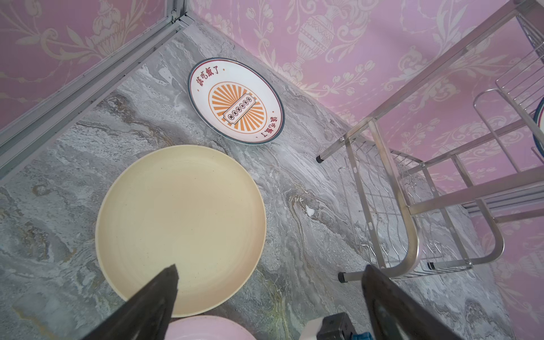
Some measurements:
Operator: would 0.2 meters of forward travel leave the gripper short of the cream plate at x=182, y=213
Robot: No
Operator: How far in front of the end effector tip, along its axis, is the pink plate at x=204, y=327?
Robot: Approx. 0.050 meters
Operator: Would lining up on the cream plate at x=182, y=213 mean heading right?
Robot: No
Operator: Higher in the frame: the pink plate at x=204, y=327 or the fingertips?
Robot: The fingertips
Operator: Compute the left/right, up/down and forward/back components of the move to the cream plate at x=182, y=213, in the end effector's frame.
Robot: 0.120 meters to the left / 0.082 meters down / 0.144 meters forward
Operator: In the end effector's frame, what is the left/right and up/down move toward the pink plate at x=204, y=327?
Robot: 0.071 meters to the left / 0.154 meters down
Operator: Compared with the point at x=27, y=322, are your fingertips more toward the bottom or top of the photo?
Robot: Top
